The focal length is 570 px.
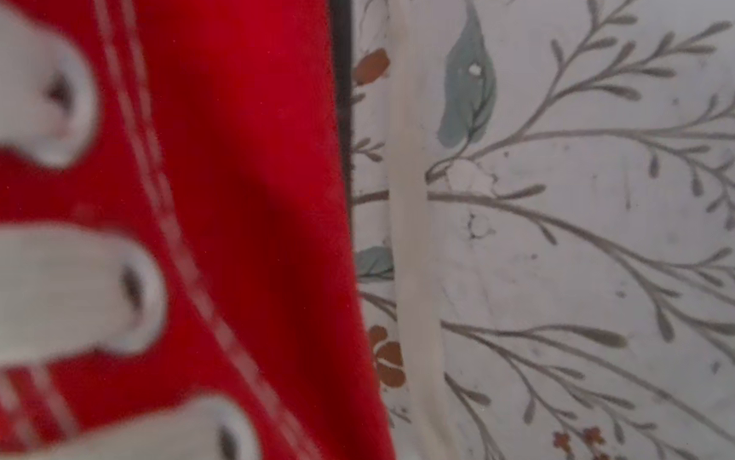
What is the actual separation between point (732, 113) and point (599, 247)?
3.3 cm

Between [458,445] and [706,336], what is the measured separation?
0.055 meters

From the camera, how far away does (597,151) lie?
12.8 cm

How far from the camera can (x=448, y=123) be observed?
0.447 feet

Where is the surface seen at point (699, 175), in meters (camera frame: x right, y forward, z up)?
(0.064, 0.123, 0.010)

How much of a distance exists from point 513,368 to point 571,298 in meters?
0.019

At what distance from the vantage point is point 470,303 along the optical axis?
136 mm

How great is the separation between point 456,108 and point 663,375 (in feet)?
0.219

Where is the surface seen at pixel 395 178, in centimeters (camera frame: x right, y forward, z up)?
(0.6, 14.0, 1.2)

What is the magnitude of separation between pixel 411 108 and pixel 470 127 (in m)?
0.014

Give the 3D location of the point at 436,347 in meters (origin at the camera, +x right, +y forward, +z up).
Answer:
(0.015, 0.139, -0.026)

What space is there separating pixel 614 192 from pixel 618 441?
0.049 meters

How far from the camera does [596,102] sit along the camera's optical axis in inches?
5.02

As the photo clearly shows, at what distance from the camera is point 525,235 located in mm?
132

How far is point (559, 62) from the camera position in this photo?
129mm

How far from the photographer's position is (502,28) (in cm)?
13.2

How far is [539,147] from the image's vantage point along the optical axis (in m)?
0.131

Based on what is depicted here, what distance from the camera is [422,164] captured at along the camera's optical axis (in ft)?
0.453
